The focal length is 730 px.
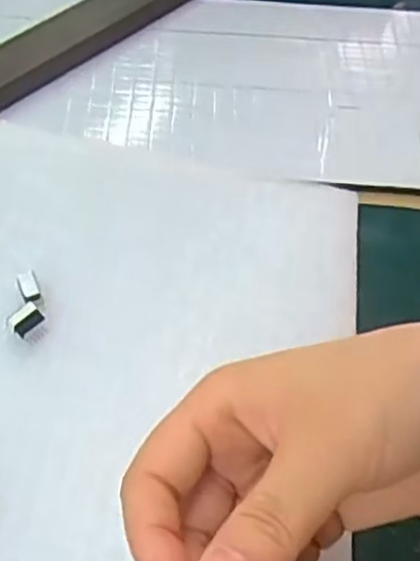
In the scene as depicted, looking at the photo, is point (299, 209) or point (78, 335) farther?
point (299, 209)

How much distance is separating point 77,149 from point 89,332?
0.102 meters

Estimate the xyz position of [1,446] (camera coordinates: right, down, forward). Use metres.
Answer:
(-0.076, 0.060, 0.262)

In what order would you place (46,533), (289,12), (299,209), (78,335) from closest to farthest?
1. (46,533)
2. (78,335)
3. (299,209)
4. (289,12)

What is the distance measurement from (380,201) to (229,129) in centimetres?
8.6

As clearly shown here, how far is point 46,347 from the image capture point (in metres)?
0.288

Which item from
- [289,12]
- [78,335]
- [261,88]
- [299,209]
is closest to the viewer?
[78,335]

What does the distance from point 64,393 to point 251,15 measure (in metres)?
0.279

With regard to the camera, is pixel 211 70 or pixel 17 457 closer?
pixel 17 457

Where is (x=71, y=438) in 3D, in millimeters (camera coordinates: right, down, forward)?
(-51, 58, 268)

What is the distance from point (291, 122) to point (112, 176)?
108mm

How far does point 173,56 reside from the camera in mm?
413

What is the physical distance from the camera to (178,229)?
332mm

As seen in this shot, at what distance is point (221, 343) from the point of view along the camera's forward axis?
305 millimetres

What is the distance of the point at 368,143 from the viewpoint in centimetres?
38.7

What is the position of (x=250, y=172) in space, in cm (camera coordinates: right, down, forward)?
(2.0, -5.4, 36.4)

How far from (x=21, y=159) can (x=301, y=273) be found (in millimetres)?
140

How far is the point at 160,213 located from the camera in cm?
33.8

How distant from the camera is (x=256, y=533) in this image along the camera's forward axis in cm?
19.1

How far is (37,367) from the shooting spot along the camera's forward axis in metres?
0.283

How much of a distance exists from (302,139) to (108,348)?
0.165 m

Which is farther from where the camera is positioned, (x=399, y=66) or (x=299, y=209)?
(x=399, y=66)

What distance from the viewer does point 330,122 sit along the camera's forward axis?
395mm
